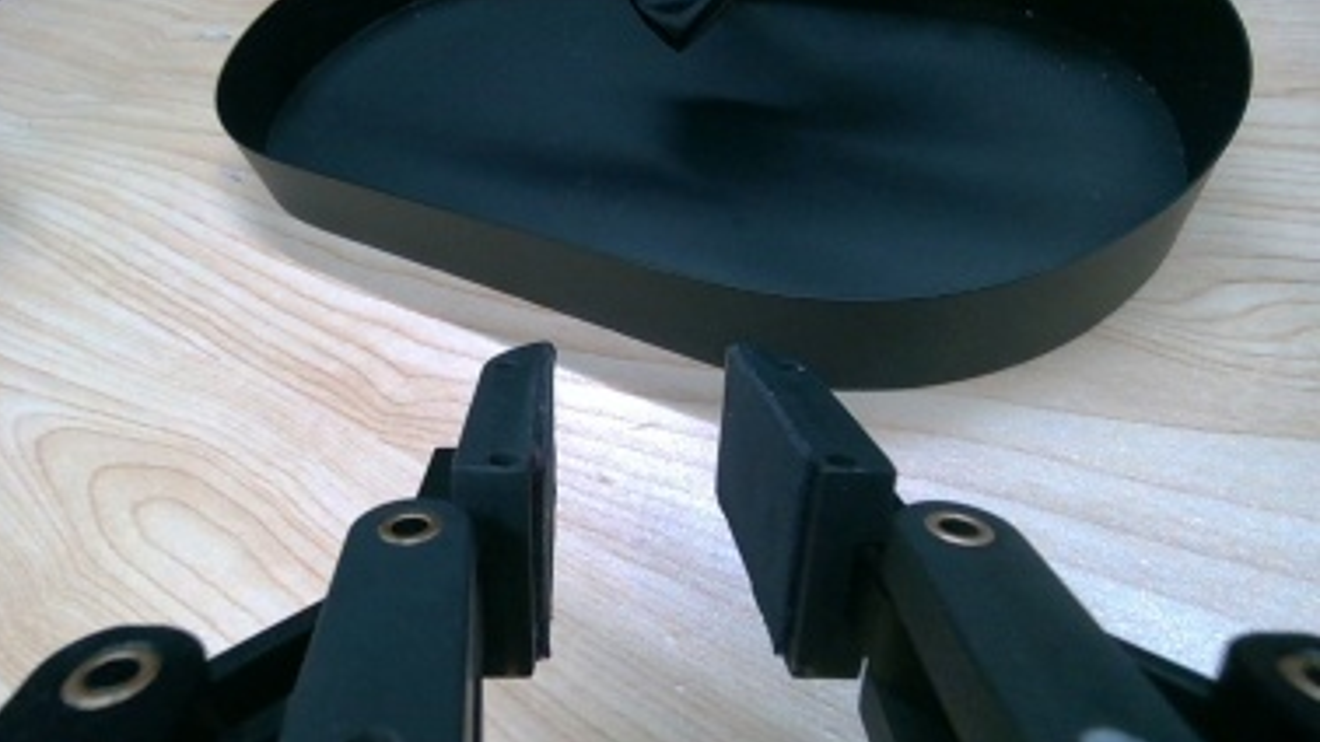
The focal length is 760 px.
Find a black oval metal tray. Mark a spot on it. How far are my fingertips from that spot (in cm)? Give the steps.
Where the fingertips would meet: at (636, 425), depth ≈ 11.2 cm
Black oval metal tray: at (873, 187), depth ≈ 19.6 cm
Forward = object depth - fingertip depth = 19.6 - 11.2 = 8.4 cm
Right of the fingertips ≈ 6.8 cm
Down from the fingertips ≈ -5.7 cm
Distance = √(forward² + right² + down²) = √(8.4² + 6.8² + (-5.7)²) = 12.2 cm
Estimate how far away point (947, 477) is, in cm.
14.9
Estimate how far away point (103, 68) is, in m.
0.367
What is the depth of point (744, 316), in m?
0.156
